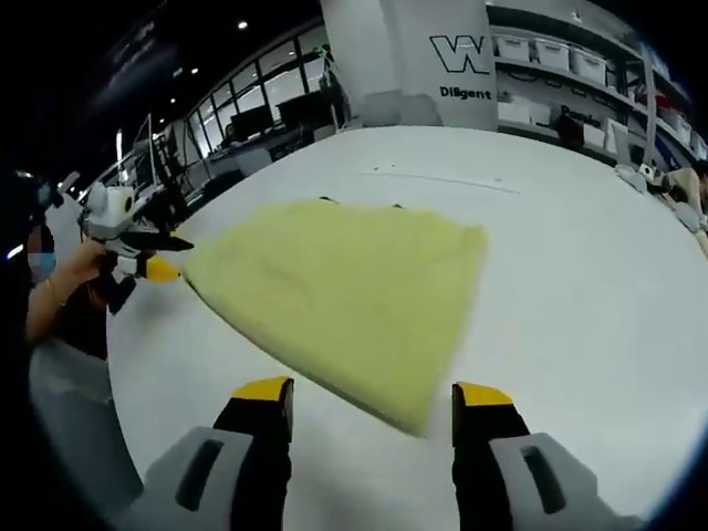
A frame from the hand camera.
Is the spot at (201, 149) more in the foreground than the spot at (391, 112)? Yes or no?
no

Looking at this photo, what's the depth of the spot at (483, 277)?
Maybe 18.6 cm.

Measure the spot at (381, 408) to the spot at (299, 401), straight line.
Straight line: 5.5 cm.

